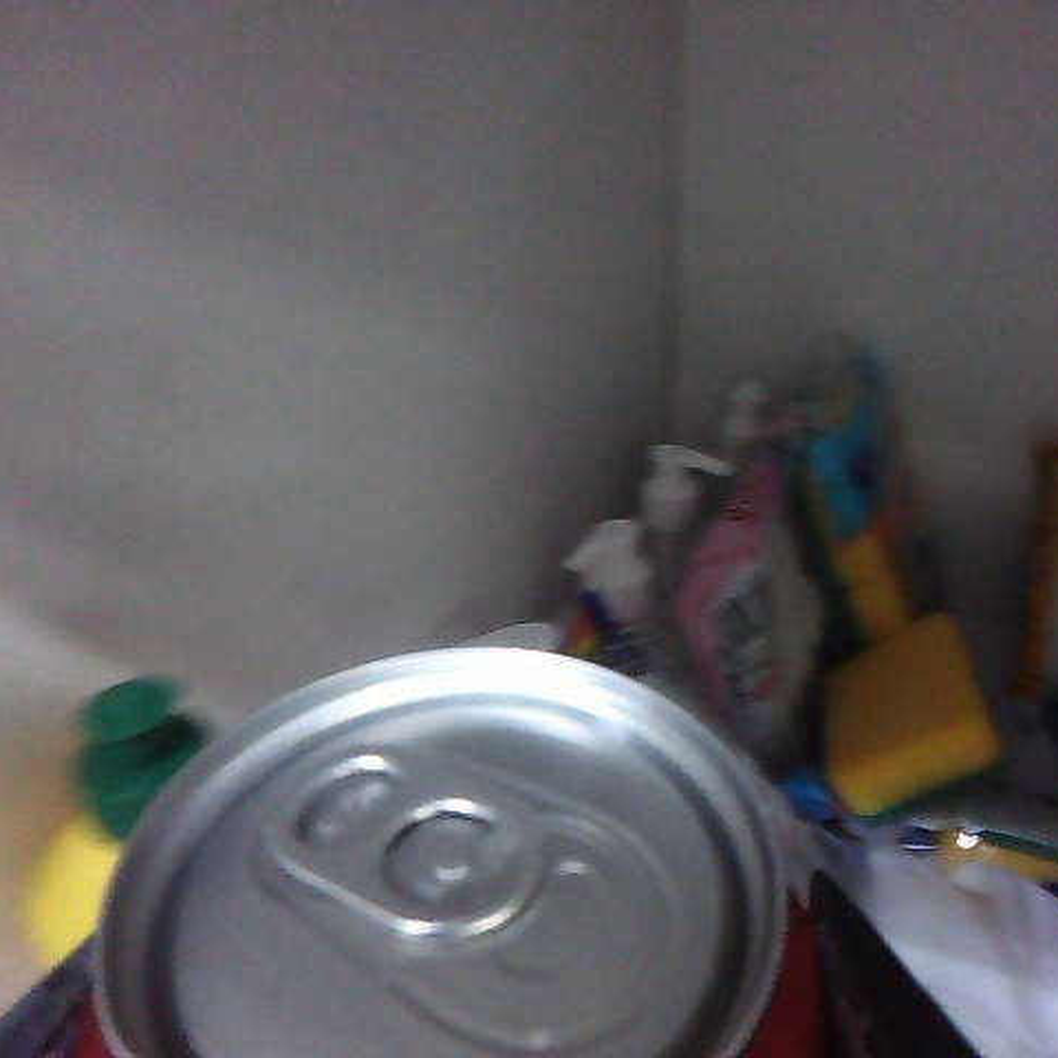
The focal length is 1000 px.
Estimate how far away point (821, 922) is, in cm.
9.0
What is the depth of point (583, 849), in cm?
9.3
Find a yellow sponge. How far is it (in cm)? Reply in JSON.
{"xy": [909, 728], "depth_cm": 36.5}
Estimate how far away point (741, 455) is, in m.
0.432
